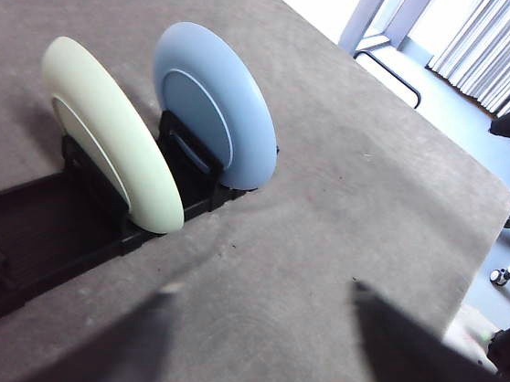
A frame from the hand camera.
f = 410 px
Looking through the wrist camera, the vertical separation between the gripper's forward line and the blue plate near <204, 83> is 1.3 inches up.
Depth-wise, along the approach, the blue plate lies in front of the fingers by 12.0 inches.
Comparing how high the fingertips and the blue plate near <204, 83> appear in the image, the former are lower.
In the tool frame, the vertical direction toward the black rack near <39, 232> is down.
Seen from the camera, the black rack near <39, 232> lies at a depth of 16.3 inches.
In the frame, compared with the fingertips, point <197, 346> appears lower.
